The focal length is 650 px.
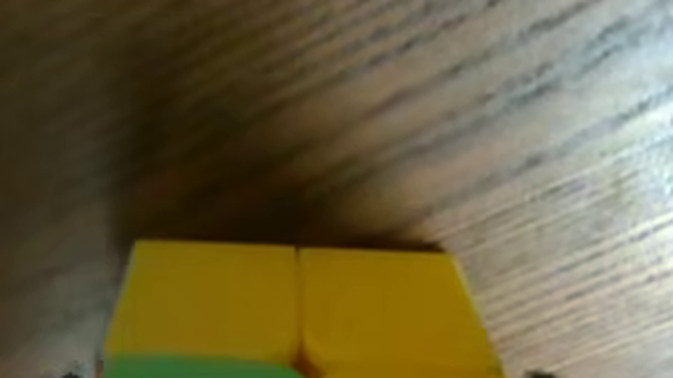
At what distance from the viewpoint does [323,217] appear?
3.84 inches

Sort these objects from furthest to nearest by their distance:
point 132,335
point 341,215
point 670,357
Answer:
point 670,357 → point 341,215 → point 132,335

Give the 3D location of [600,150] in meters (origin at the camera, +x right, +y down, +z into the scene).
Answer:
(0.038, -0.006, 0.096)

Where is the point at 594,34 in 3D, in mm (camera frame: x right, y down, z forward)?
(34, -20, 87)

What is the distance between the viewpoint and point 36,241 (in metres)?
0.096

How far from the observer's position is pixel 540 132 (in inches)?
3.69

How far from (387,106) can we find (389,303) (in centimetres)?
2.7

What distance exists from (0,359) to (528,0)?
100 millimetres

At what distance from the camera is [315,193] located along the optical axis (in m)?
0.095

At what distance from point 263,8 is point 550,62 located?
0.128 ft

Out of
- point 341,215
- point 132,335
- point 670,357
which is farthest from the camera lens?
point 670,357

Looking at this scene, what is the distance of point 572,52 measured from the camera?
3.48 inches

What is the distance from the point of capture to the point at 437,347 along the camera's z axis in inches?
3.22

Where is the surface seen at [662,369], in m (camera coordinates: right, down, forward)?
(0.057, 0.032, 0.119)

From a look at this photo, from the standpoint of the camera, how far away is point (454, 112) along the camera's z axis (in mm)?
91

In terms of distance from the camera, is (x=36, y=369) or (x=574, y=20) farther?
(x=36, y=369)

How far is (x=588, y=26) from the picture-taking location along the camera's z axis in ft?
0.284

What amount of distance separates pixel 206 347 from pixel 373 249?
3.4 cm

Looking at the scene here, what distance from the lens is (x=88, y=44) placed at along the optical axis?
81 mm

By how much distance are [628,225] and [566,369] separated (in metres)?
0.030

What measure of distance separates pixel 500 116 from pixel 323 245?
32mm

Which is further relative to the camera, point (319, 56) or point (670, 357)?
point (670, 357)

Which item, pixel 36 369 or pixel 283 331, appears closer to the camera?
pixel 283 331
